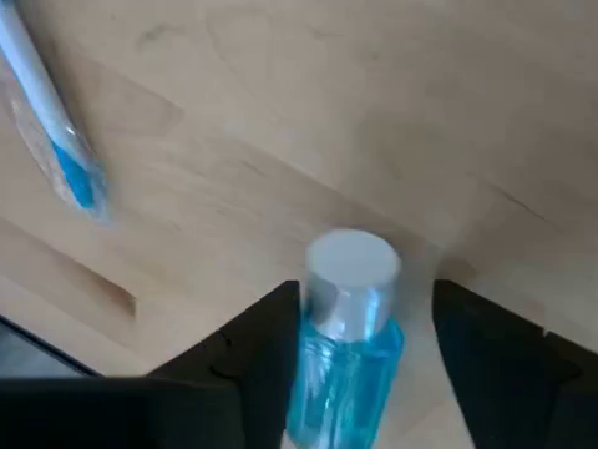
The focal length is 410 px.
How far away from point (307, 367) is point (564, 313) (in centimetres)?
7.0

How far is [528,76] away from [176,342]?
0.591 feet

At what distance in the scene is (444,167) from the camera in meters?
0.093

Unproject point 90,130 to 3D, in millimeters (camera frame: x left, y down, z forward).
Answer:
(69, -31, 138)

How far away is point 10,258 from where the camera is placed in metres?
0.219

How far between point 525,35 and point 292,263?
9.0 cm

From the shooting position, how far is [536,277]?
0.098 metres

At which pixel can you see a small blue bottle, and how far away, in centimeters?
(344, 327), 10.0 centimeters

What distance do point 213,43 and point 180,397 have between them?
3.43 inches

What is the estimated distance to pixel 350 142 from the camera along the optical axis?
0.329 feet

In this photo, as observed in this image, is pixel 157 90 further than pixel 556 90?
Yes

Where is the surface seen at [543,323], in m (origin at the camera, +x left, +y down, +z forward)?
(-0.067, 0.027, 0.105)

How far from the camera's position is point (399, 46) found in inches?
3.28

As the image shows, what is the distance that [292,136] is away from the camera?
10.7 cm

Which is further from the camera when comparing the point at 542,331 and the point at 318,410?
the point at 318,410

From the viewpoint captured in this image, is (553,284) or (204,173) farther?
(204,173)

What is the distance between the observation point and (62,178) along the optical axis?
6.27 inches

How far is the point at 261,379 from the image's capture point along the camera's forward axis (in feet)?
0.223
